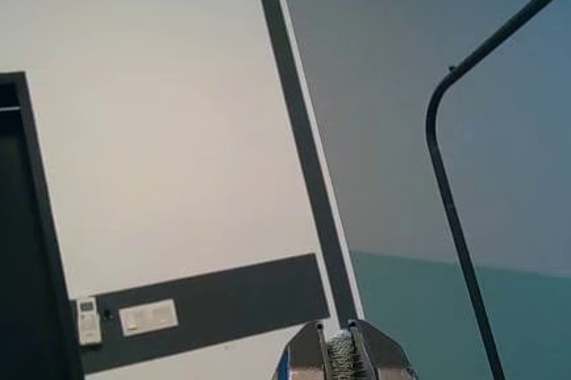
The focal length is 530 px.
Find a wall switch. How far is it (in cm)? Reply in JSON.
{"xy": [148, 317], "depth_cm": 147.1}
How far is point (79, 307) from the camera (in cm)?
142.9
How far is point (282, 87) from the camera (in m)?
1.694
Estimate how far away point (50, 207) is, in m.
1.459
